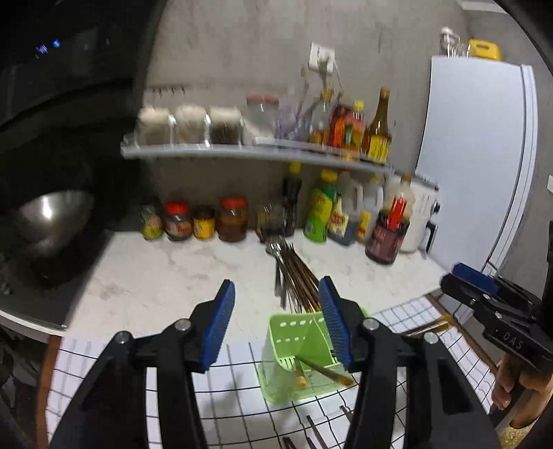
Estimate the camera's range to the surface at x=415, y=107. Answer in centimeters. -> 65.9cm.
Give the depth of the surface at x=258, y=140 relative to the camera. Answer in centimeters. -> 48.8cm.
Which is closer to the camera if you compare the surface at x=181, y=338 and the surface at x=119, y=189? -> The surface at x=181, y=338.
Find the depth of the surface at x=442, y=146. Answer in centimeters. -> 63.1cm.
